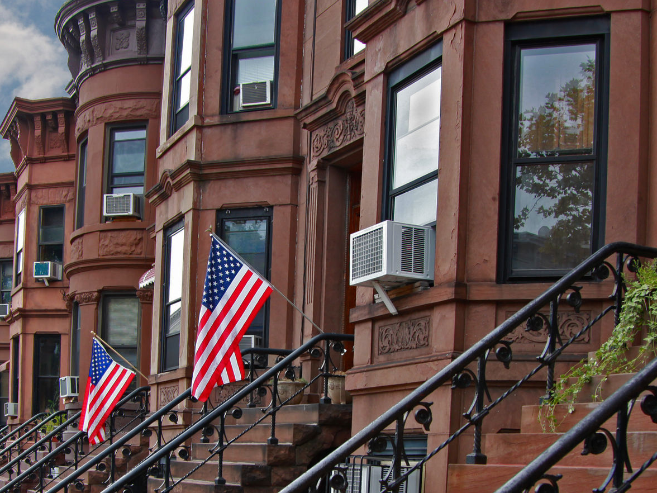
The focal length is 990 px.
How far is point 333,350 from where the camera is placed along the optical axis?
11621 mm

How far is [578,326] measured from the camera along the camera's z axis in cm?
737

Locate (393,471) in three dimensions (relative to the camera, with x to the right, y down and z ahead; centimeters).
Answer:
(45, 158, 695)

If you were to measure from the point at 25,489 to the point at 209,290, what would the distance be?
845 centimetres

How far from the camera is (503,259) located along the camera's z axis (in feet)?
25.6

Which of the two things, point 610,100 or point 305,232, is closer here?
point 610,100

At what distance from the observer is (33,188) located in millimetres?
22703

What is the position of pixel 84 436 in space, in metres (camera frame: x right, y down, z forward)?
(-3.73, 2.91, 15.09)

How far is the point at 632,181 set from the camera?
7.49 meters

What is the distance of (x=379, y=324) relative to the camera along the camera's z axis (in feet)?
28.7

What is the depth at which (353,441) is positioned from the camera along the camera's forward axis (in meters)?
5.80

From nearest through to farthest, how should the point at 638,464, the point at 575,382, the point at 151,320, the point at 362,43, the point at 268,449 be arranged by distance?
the point at 638,464, the point at 575,382, the point at 268,449, the point at 362,43, the point at 151,320

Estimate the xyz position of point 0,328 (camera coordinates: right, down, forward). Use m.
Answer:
(-8.82, 2.21, 26.48)

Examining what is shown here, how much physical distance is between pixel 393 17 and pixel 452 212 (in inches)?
87.4

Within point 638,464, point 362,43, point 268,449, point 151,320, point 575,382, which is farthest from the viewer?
point 151,320

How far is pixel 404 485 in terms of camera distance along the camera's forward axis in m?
8.18

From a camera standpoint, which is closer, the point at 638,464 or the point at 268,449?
the point at 638,464

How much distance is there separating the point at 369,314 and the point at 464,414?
2.34 meters

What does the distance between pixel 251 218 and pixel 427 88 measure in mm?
4863

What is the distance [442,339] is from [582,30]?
8.77 ft

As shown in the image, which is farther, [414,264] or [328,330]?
[328,330]

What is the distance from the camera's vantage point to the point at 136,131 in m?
18.0

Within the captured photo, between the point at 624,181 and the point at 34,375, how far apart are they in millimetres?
17250
